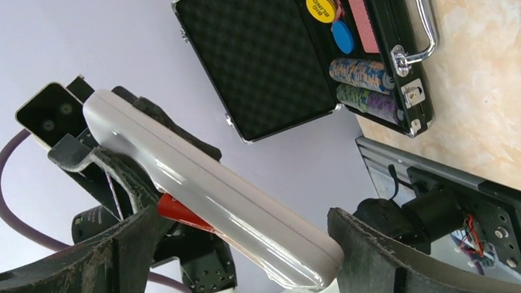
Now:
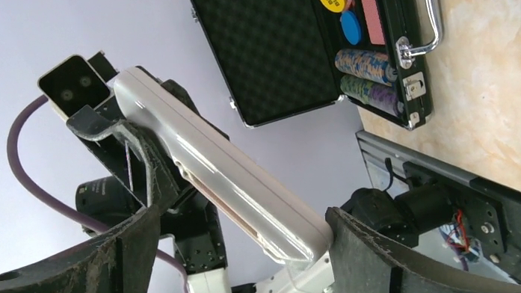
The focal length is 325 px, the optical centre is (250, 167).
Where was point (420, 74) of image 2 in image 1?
[418, 81]
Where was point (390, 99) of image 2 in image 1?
[389, 107]
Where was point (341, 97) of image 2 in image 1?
[338, 106]
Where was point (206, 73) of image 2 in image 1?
[200, 91]
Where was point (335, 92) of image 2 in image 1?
[332, 101]
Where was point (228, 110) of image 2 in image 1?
[225, 126]
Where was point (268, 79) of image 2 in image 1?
[263, 93]
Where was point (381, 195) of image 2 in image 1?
[389, 205]
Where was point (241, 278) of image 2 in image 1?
out of view
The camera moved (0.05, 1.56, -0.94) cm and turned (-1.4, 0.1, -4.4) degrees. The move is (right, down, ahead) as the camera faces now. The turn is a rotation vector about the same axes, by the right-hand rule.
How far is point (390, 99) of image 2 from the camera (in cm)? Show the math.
In image 1: (389, 107)
Lens distortion: small
Without the rotation = (389, 107) rotated by (1.4, -0.1, 4.4) degrees = (393, 110)
Parallax in y = 110 - 99 = 11 px
Pixels from centre = 110 - 167 = -57 px
Depth = (focal length * move down - pixels from centre * move ahead) / parallax = (325 * 1.56 - (-57) * (-0.94)) / 11 = (507 - 53.58) / 11 = 453.42 / 11 = 41.2 cm
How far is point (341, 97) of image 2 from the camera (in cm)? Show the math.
In image 1: (338, 106)
Lens distortion: small
Without the rotation = (338, 106) rotated by (1.4, -0.1, 4.4) degrees = (343, 105)
Parallax in y = 105 - 97 = 8 px, too small to triangulate
Depth by eye ≈ 59.8 cm
